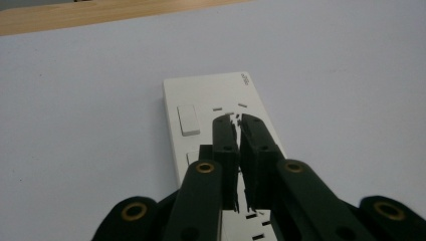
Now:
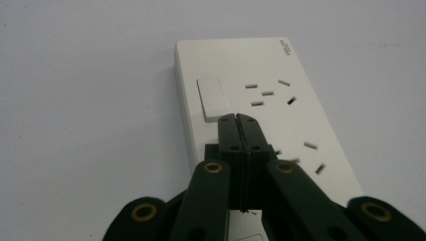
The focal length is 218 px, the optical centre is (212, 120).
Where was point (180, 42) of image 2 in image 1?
[166, 80]
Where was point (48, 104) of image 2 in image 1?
[71, 130]
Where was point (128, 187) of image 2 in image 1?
[128, 186]
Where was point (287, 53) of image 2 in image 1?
[246, 83]
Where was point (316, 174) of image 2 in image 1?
hidden
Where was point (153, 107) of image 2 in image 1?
[147, 129]
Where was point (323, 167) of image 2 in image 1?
hidden
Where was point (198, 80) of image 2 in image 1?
[178, 107]
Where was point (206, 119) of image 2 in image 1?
[183, 134]
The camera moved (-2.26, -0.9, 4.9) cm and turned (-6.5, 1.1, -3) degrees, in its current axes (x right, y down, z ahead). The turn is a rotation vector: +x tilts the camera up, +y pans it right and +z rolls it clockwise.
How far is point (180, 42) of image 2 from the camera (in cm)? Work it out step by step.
Match in image 1: (166, 80)
Lens distortion: small
Without the rotation = (166, 80) rotated by (6.5, -1.1, 3) degrees = (163, 51)
Disparity in x = 163 − 180 = -17 px
Pixels from centre = 163 − 212 = -49 px
Depth = (focal length × move right − pixels from centre × move ahead) / disparity = (218 × (-2.26) − (-49) × 4.9) / (-17) = (-492.68 − (-240.1)) / (-17) = -252.58 / (-17) = 14.9 cm
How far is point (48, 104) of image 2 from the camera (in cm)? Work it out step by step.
Match in image 1: (71, 130)
Lens distortion: small
Without the rotation = (71, 130) rotated by (6.5, -1.1, 3) degrees = (65, 98)
Disparity in x = 65 − 48 = 17 px
Pixels from centre = 65 − 212 = -147 px
Depth = (focal length × move right − pixels from centre × move ahead) / disparity = (218 × (-2.26) − (-147) × 4.9) / 17 = (-492.68 − (-720.3)) / 17 = 227.62 / 17 = 13.4 cm
